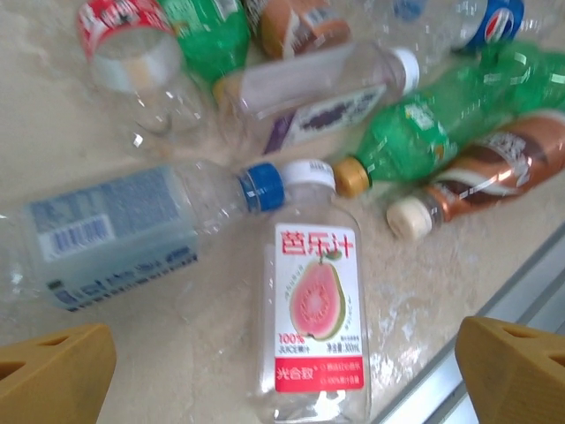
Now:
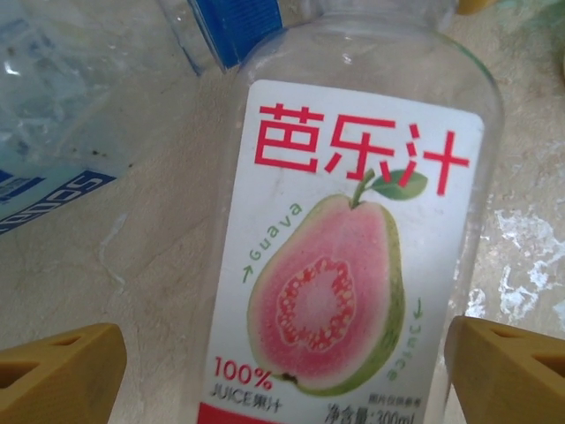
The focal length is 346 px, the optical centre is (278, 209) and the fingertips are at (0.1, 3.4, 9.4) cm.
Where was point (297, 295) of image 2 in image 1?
[307, 301]
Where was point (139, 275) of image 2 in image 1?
[197, 316]
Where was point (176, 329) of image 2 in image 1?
[216, 347]
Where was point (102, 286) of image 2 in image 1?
[175, 323]
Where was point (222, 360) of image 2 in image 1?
[281, 335]
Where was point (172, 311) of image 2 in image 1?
[214, 337]
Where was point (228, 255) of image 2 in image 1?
[277, 289]
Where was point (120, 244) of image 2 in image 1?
[187, 298]
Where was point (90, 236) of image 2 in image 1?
[170, 293]
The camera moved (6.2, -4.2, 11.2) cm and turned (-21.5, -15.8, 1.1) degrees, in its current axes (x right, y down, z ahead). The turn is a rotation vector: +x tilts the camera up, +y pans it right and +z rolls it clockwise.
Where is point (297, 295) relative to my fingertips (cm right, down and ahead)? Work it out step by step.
In image 1: (307, 301)
Lens distortion: small
Without the rotation = (307, 301) rotated by (21.5, 15.8, -1.1) degrees = (407, 168)
Shift in y = 168 - 295 = -127 px
Pixels from centre = 168 - 209 = -41 px
Depth = (focal length * move down - pixels from centre * move ahead) / shift = (346 * (-4.2) - (-41) * 11.2) / (-127) = (-1453.2 - (-459.2)) / (-127) = -994 / (-127) = 7.8 cm
Right of the camera = (x - centre x) * depth / focal length = (297 - 278) * 7.8 / 346 = 0.4 cm
Down from the camera = (y - centre y) * depth / focal length = (295 - 209) * 7.8 / 346 = 1.9 cm
From the fingertips = (right, down, depth) - fingertips = (0.4, 1.9, 7.8) - (0.1, 3.4, 9.4) = (0.3, -1.5, -1.6) cm
Between the fingers? no
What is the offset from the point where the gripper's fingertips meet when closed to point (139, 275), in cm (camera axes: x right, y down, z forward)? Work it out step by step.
In image 1: (197, 316)
Lens distortion: small
Without the rotation = (197, 316) rotated by (21.5, 15.8, -1.1) degrees = (297, 182)
Shift in x = 297 - 139 = 158 px
Pixels from centre = 297 - 278 = 19 px
Depth = (focal length * move right - pixels from centre * move ahead) / shift = (346 * 6.2 - 19 * 11.2) / 158 = (2145.2 - 212.8) / 158 = 1932.4 / 158 = 12.2 cm
Right of the camera = (x - centre x) * depth / focal length = (139 - 278) * 12.2 / 346 = -4.9 cm
Down from the camera = (y - centre y) * depth / focal length = (275 - 209) * 12.2 / 346 = 2.3 cm
From the fingertips = (right, down, depth) - fingertips = (-4.9, 2.3, 12.2) - (0.1, 3.4, 9.4) = (-5.0, -1.1, 2.8) cm
Between the fingers? no
